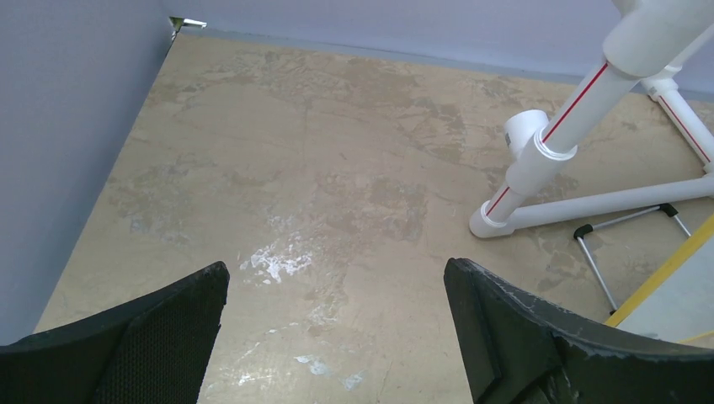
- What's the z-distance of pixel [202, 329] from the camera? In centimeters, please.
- I'd say 11.1 centimeters.
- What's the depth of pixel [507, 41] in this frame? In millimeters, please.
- It's roughly 557 millimeters from the lens.
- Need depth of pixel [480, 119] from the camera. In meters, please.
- Roughly 0.521 meters.
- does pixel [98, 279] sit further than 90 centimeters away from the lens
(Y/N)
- N.
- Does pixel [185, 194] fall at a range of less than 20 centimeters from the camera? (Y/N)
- N.
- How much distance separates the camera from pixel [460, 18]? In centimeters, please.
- It's 53.4 centimeters away.
